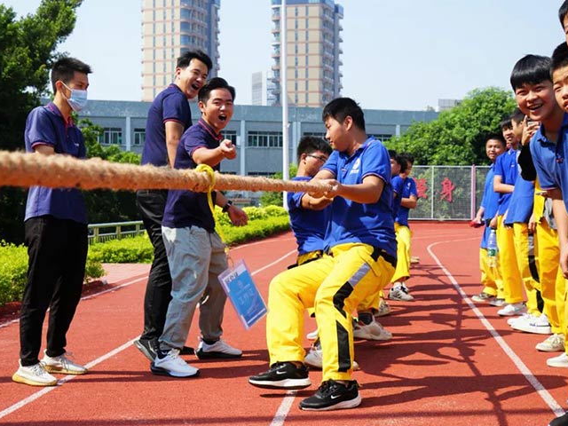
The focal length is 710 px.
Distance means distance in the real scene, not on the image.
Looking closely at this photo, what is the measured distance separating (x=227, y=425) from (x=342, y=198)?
172 cm

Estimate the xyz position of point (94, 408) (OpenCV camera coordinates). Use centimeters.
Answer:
(-114, 117, 422)

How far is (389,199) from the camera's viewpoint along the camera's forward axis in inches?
188

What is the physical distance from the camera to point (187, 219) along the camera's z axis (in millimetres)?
4959

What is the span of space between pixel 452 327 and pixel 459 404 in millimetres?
2814

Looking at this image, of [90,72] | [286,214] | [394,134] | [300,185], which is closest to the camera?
[300,185]

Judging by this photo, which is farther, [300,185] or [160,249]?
[160,249]

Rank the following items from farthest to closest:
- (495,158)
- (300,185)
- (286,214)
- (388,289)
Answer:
(286,214)
(388,289)
(495,158)
(300,185)

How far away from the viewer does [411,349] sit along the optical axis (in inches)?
237

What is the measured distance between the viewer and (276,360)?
4.56 meters

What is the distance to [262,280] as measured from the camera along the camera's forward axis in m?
11.6

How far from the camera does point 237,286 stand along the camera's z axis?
4.68 metres

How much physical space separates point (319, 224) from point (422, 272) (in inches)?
271

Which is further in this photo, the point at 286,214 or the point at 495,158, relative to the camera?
the point at 286,214

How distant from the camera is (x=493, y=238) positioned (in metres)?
8.60

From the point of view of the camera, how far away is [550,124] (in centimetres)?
443

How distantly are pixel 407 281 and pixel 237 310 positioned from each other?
22.3 feet

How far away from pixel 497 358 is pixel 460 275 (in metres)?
6.44

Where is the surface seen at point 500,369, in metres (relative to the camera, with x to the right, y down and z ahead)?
(1.60, 1.15, 5.23)

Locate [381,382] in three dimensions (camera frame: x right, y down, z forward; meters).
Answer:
(0.67, 1.16, 4.85)

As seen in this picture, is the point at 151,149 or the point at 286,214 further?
the point at 286,214

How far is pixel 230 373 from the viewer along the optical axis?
512 centimetres

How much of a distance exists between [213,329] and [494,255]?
4.26 meters
